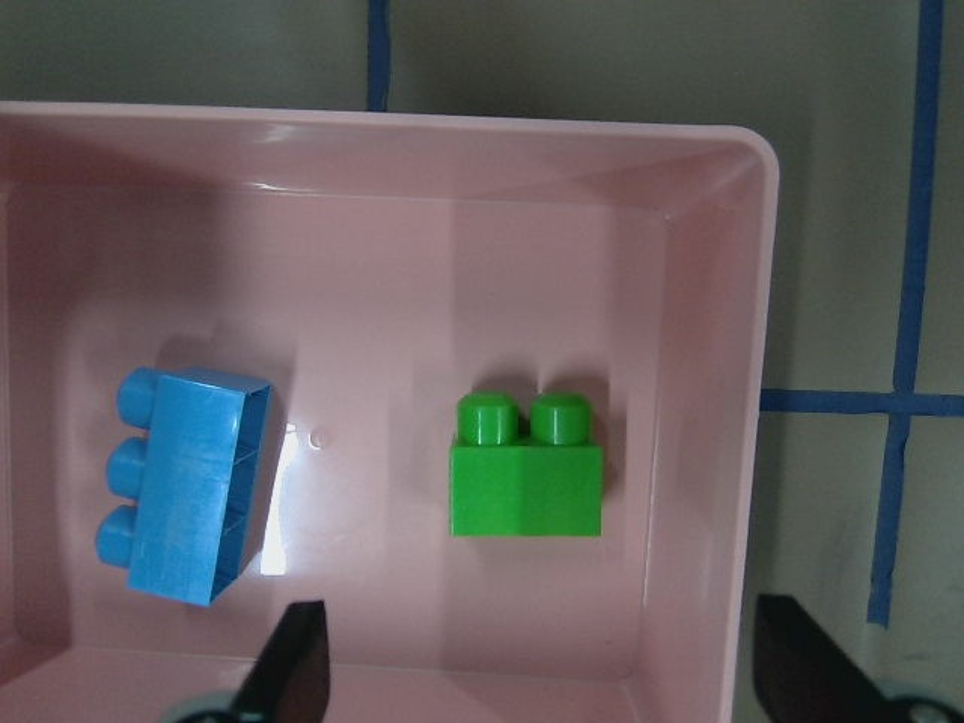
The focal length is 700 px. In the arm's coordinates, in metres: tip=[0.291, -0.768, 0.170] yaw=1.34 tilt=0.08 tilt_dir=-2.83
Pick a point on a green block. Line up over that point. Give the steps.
Green block: at (533, 485)
Where the gripper would land: (529, 496)
Gap right in the image: about 0.002 m
Gap up in the image: about 0.005 m
Image right, in the arm's axes = (cos(yaw), sin(yaw)) = (cos(1.34), sin(1.34)) = (0.229, 0.973)
Image up, in the arm's axes = (-sin(yaw), cos(yaw)) = (-0.973, 0.229)
Move = gap right * image right + gap up * image up = 0.002 * (0.229, 0.973) + 0.005 * (-0.973, 0.229) = (-0.004, 0.003) m
New position = tip + move = (0.291, -0.768) + (-0.004, 0.003) = (0.287, -0.765) m
Length of the move = sqrt((-0.004)^2 + 0.003^2) = 0.005 m
Lined up before the move (within 0.02 m)? 0.005 < 0.02, so yes
